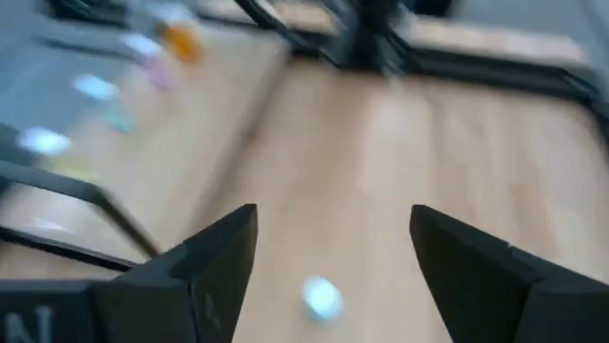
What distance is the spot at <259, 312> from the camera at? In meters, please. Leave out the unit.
0.308

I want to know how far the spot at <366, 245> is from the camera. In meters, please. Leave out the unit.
0.352

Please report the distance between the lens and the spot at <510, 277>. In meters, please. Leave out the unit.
0.063

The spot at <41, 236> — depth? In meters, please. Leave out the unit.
0.301

